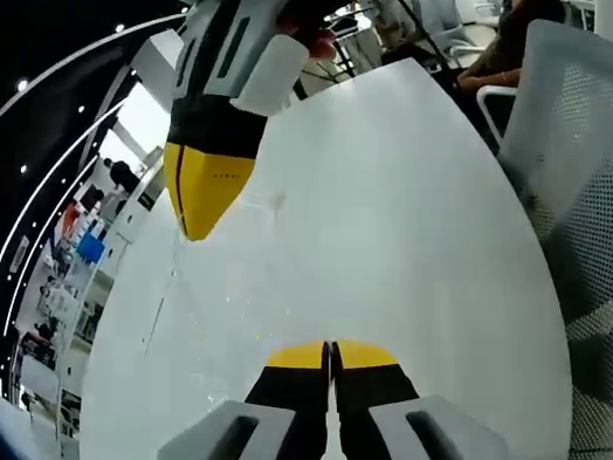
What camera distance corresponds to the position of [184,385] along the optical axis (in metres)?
0.263

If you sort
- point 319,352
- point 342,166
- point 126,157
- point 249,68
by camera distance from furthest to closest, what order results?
point 126,157 → point 342,166 → point 319,352 → point 249,68

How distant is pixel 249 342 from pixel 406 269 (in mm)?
184

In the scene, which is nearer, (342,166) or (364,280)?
(364,280)

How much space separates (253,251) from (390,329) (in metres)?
0.228

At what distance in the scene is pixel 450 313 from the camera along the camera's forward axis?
162mm

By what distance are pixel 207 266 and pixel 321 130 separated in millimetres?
344

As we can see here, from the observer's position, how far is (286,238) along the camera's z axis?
0.329 m

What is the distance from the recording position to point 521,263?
0.144m

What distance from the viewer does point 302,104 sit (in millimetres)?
684

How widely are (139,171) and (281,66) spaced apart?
5.015 metres

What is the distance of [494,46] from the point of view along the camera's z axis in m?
0.573

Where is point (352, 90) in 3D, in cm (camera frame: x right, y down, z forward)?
(11.2, -35.5, 55.4)

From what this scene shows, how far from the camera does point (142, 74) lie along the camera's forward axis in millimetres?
3140

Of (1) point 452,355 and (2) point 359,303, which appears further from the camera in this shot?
(2) point 359,303

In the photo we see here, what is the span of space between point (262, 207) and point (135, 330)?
1.398 feet

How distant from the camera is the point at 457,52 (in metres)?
0.935

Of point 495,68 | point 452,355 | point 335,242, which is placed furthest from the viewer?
point 495,68

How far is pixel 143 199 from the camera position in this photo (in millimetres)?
2671

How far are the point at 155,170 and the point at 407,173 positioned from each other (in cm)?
330.4

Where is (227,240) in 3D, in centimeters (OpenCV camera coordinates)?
(-13.7, 1.8, 41.4)

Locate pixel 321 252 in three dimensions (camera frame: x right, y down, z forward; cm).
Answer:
(1.6, 2.5, 27.9)

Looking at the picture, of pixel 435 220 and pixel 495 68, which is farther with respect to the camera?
pixel 495 68
